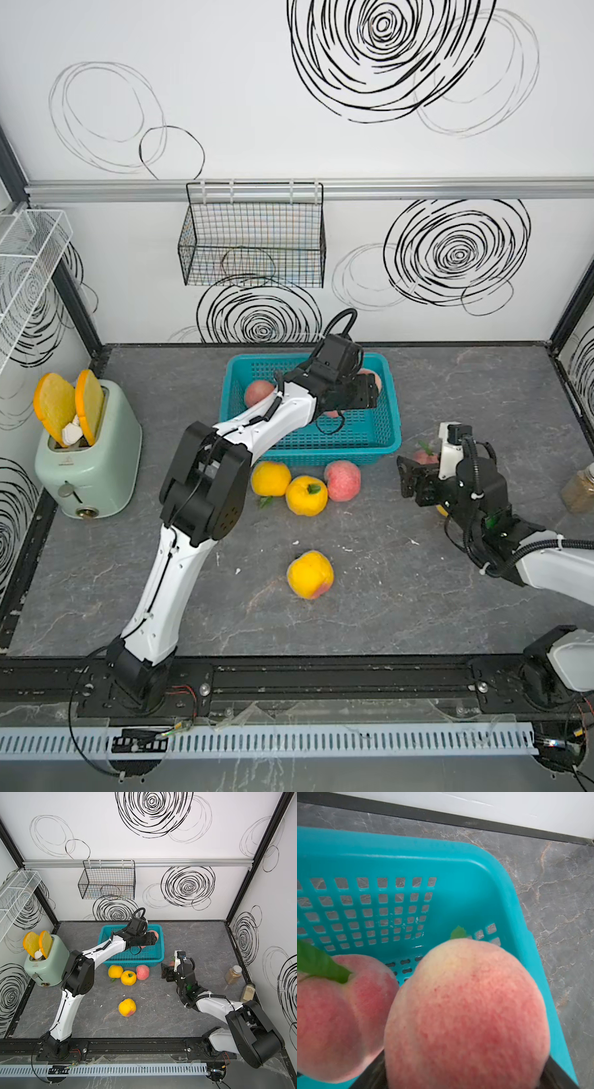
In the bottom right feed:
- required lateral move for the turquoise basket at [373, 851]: Left.
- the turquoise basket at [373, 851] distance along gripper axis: 4.2 cm.
